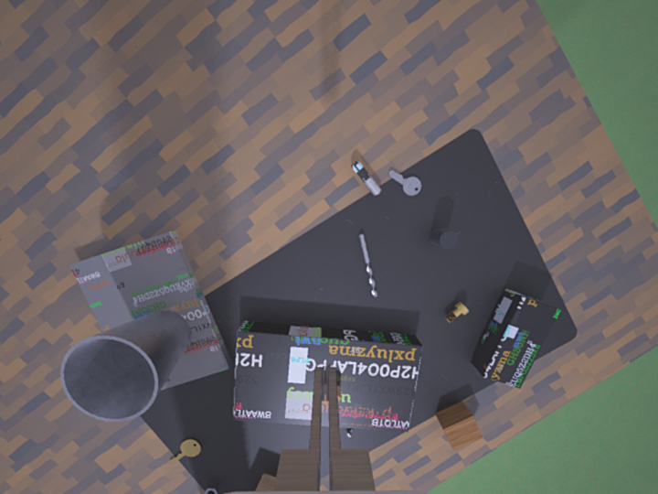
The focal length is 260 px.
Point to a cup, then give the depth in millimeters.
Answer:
[121,369], 275 millimeters

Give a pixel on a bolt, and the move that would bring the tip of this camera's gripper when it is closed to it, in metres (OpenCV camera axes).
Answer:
(457, 311), offset (0.161, -0.005, 0.146)

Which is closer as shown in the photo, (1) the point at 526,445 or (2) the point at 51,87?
(2) the point at 51,87

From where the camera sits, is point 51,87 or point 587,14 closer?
point 51,87

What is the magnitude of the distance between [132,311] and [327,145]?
0.30 meters

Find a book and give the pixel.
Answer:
[151, 290]

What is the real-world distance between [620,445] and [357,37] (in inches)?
87.06

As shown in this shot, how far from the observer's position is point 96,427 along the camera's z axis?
0.35 meters

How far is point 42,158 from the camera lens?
290mm

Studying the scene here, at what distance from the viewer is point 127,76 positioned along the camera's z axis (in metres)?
0.28

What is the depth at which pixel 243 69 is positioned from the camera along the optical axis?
28.0 cm

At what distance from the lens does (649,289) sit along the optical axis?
1.092 feet

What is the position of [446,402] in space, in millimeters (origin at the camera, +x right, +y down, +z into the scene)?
(160, 212, 352)

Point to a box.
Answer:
(357, 359)

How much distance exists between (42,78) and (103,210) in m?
0.15

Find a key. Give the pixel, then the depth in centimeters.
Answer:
(407, 183), 30.0 centimeters

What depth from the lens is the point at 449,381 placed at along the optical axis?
347mm

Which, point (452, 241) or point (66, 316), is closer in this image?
point (452, 241)

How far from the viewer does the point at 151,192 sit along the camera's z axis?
11.76 inches

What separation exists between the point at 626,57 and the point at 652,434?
1.81 metres

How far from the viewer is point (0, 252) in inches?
12.03

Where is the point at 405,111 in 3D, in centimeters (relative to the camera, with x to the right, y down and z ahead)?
(8.6, -15.2, 29.1)

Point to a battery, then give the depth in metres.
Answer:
(366,177), 0.291 metres
